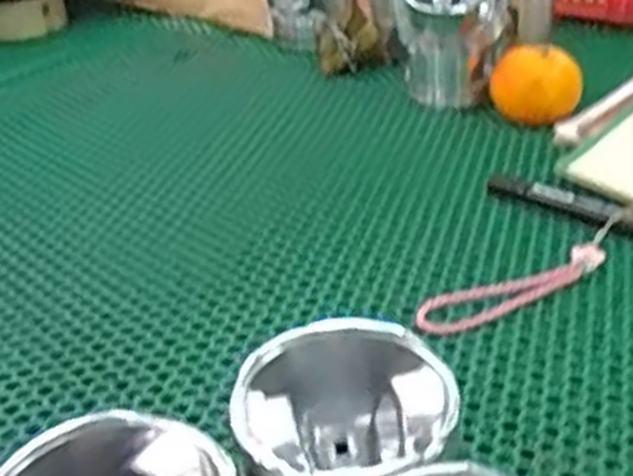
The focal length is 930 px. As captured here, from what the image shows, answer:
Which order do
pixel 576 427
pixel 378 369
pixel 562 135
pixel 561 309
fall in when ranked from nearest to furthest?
pixel 378 369
pixel 576 427
pixel 561 309
pixel 562 135

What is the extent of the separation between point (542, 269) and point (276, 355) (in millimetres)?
246

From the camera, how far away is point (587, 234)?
61.6cm

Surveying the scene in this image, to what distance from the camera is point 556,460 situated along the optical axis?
0.455m

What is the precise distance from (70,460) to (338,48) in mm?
588

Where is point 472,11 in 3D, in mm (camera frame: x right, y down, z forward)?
(131, -190, 774)

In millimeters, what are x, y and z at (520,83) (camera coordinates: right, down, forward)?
(168, -128, 759)

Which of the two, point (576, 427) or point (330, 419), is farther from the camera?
point (576, 427)

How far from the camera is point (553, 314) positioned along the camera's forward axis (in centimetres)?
55.0

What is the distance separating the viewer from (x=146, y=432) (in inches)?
14.80

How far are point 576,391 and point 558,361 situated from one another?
0.083 feet

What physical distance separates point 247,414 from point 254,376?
1.9 centimetres

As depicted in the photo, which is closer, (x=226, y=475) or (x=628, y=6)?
(x=226, y=475)

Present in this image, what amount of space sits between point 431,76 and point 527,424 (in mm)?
419

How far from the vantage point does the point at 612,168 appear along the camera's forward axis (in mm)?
658

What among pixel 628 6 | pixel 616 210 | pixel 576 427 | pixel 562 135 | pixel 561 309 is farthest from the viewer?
pixel 628 6

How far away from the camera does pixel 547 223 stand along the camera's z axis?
637mm

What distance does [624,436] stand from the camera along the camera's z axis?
1.519 ft

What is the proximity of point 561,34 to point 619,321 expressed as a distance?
509 millimetres

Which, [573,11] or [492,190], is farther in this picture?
[573,11]

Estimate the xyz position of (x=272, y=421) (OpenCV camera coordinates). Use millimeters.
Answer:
(-18, 75, 383)

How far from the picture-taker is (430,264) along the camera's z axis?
2.013 feet

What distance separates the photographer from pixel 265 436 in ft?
1.244
